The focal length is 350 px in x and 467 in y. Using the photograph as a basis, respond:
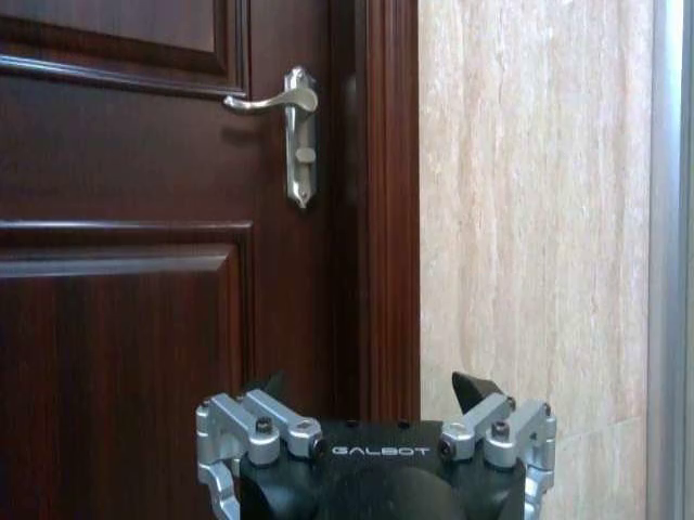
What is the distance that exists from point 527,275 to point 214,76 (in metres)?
0.511

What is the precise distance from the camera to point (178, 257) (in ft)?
1.554

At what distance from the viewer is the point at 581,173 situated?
22.86 inches

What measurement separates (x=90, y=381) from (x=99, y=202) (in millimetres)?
172

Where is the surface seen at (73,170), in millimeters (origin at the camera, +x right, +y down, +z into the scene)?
(-337, -86, 428)

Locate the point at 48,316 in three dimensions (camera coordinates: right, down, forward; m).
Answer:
(-0.367, 0.048, 0.427)

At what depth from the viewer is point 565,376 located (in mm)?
584

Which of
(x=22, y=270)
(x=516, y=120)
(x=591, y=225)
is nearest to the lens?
(x=22, y=270)

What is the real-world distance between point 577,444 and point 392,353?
398 millimetres

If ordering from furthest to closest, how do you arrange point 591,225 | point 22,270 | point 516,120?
point 591,225 → point 516,120 → point 22,270

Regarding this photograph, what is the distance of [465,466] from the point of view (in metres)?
0.126

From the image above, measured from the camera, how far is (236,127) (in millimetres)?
490

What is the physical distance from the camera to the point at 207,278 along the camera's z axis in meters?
0.490

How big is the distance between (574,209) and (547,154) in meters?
0.089

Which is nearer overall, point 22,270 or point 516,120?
point 22,270

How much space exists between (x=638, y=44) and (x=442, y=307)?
0.527 meters

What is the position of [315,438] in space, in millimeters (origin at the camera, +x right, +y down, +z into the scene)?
(-13, 49, 133)

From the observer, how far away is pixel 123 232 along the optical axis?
0.450m

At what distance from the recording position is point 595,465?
0.617m

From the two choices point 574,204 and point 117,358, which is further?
point 574,204

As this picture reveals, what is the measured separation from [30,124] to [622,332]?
917 millimetres

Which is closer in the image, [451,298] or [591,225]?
[451,298]

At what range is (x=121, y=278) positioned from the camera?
453 mm
